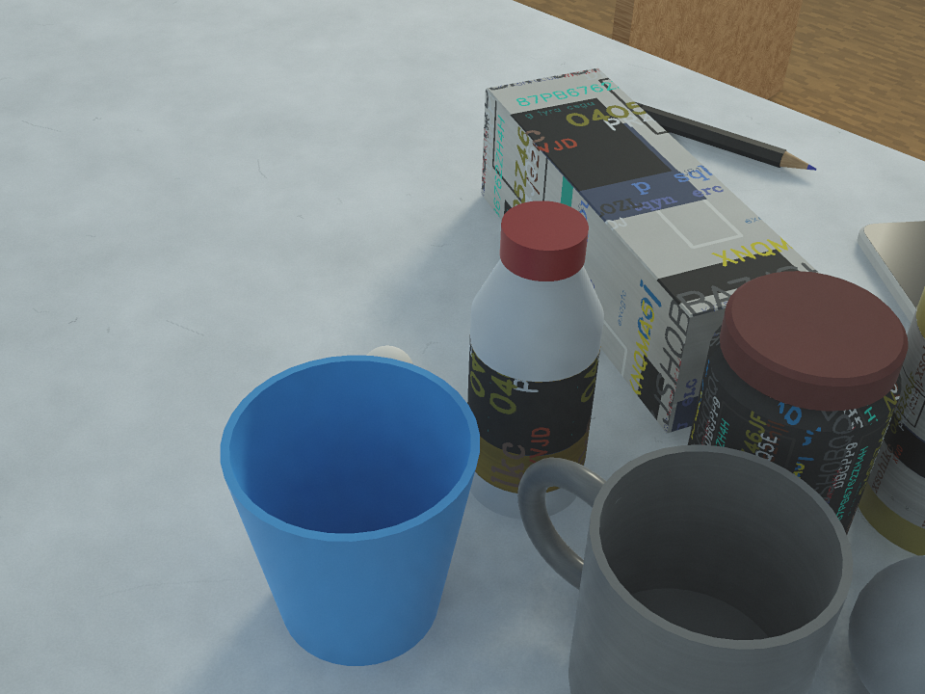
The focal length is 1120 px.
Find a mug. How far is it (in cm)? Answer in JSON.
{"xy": [695, 572], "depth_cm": 41.0}
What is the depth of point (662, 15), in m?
1.804
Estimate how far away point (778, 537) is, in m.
0.378
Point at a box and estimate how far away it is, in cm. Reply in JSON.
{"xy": [638, 223], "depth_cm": 49.0}
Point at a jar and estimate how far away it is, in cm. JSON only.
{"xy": [805, 381], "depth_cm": 36.6}
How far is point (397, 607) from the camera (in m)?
0.369
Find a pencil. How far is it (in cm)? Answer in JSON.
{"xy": [726, 140], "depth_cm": 66.1}
